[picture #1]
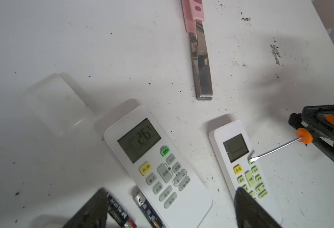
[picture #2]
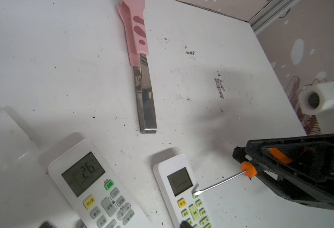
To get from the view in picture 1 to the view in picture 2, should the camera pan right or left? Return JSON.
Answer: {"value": "right"}
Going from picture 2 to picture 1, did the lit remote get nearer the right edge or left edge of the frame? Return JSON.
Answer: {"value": "right edge"}
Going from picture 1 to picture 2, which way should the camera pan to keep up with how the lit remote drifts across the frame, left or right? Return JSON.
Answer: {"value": "left"}
